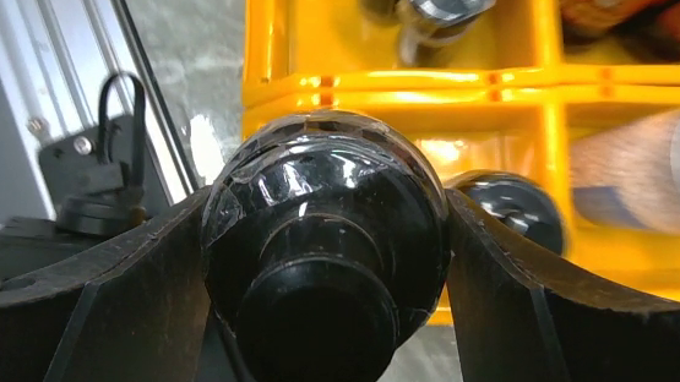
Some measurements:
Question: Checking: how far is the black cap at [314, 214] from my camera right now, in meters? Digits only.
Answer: 0.102

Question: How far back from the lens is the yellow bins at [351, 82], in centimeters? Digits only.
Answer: 25.3

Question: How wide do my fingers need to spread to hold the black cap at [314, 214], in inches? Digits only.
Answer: 2.4

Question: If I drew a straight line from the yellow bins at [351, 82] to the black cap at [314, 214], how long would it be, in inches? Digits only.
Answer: 6.2

